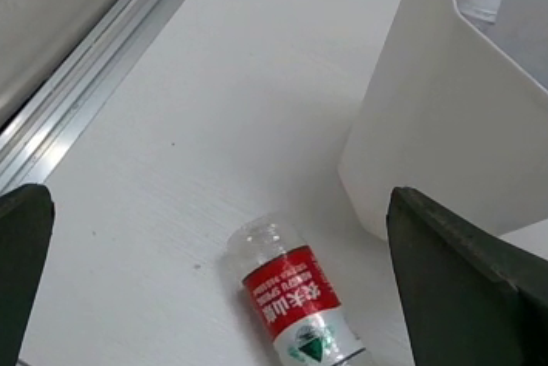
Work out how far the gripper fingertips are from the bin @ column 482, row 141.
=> Approx. 10.0 inches.
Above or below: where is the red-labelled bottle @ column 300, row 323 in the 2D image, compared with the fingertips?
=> Below.
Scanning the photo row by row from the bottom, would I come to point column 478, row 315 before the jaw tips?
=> Yes.
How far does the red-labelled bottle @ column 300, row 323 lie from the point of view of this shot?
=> Approx. 18.0 inches.
